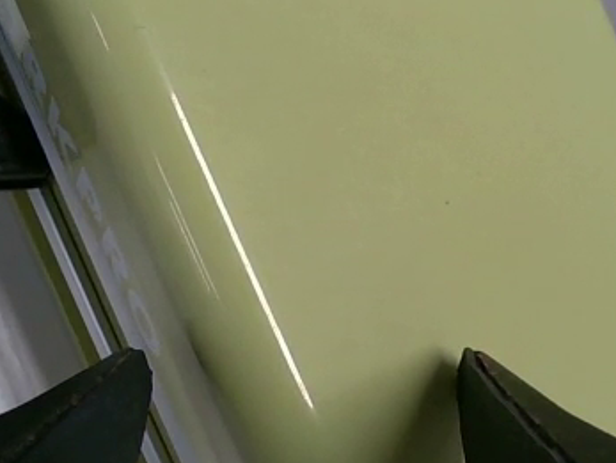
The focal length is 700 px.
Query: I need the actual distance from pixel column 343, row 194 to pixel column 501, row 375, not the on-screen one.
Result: 50 millimeters
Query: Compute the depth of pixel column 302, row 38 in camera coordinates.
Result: 153 millimeters
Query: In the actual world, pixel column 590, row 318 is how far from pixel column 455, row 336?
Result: 40 millimeters
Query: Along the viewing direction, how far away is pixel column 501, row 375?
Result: 125 millimeters
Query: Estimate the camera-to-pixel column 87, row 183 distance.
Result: 168 millimeters
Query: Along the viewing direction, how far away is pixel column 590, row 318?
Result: 167 millimeters
